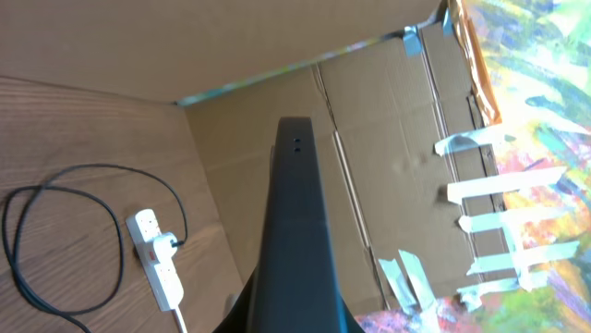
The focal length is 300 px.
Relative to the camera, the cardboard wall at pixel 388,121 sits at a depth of 0.896 meters.
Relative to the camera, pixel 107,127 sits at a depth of 0.607 meters.
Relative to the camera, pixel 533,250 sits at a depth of 0.889 meters.
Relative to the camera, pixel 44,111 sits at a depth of 0.479 meters.
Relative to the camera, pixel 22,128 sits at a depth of 0.437 meters.
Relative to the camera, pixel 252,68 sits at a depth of 0.790 meters.
